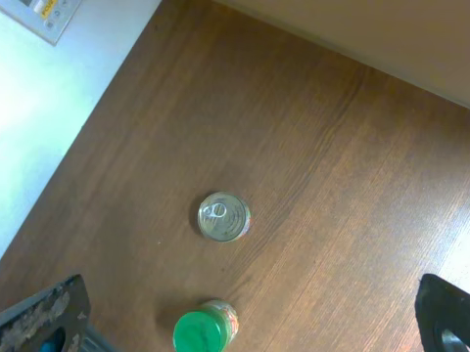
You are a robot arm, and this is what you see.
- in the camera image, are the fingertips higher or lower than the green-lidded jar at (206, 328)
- Higher
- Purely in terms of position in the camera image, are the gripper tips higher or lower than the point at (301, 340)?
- Higher
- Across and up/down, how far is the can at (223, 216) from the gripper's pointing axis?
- 4.8 cm left / 18.2 cm down
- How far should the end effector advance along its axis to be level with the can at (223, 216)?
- Around 33.4 cm
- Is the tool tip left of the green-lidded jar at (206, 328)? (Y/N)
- N
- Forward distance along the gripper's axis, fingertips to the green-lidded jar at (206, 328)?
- Around 21.1 cm
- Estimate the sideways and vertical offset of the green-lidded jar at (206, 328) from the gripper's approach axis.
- 6.3 cm left / 27.0 cm down
